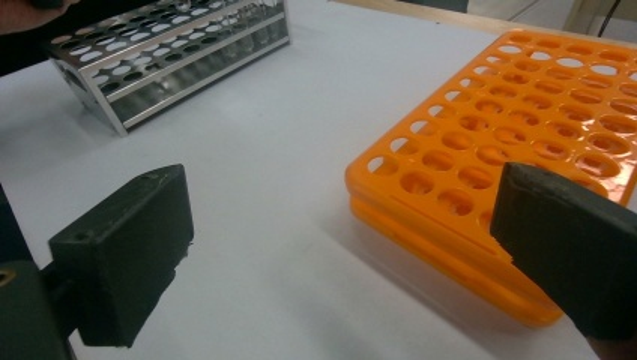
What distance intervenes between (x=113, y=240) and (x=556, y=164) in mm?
205

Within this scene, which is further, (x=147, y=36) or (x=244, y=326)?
(x=147, y=36)

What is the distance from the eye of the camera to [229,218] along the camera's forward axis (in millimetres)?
237

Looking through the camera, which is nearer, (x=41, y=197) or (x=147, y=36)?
(x=41, y=197)

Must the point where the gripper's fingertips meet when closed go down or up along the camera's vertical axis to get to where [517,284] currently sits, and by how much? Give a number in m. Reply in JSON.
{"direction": "down", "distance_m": 0.038}

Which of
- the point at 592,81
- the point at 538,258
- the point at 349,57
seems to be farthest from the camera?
the point at 349,57

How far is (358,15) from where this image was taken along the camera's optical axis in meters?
0.48

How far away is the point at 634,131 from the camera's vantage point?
189 millimetres

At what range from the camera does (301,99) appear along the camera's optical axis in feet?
1.11

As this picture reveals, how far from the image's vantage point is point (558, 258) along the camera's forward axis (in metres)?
0.07

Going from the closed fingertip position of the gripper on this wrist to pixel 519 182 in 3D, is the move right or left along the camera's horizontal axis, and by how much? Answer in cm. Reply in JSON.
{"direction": "right", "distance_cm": 3.9}

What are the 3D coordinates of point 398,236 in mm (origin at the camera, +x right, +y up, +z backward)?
(47, -33, -188)

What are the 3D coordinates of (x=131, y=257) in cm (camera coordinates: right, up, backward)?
(-3.8, -1.6, -6.6)

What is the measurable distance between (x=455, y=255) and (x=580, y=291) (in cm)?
9.3

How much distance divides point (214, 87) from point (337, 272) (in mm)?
270

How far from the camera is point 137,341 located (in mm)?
179

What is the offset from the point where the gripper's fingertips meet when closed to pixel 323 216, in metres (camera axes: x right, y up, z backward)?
(-0.005, -0.019, -0.117)

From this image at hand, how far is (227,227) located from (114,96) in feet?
0.59

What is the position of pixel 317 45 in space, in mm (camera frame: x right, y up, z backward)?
(0, 174, -423)

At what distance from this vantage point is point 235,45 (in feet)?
1.24

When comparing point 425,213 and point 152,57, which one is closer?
point 425,213

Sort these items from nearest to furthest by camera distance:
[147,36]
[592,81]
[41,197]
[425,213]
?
[425,213] < [592,81] < [41,197] < [147,36]

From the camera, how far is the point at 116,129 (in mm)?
314

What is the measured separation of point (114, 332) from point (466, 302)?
0.17m

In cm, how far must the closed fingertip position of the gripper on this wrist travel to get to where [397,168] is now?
8.6

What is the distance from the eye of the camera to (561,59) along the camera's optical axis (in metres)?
0.26
